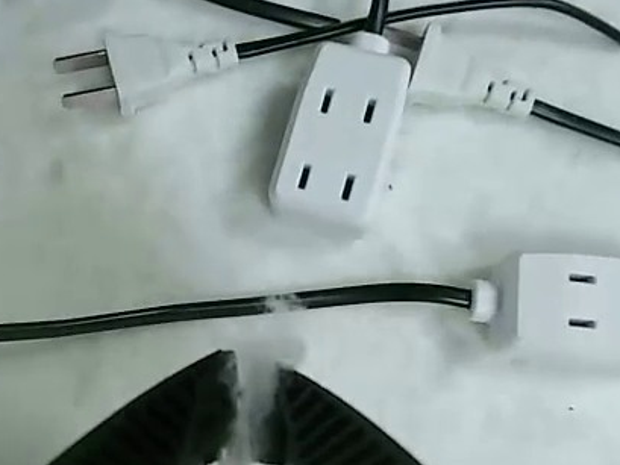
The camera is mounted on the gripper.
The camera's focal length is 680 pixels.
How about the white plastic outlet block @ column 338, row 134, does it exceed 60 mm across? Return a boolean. False
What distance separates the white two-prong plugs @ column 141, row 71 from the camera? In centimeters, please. Its depth is about 20.0 cm.
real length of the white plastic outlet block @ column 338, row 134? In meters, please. Maybe 0.049 m.
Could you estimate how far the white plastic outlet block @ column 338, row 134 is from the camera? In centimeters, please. 18.2 cm from the camera.
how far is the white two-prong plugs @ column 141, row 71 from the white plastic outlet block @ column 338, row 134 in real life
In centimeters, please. Somewhere around 6.3 cm.
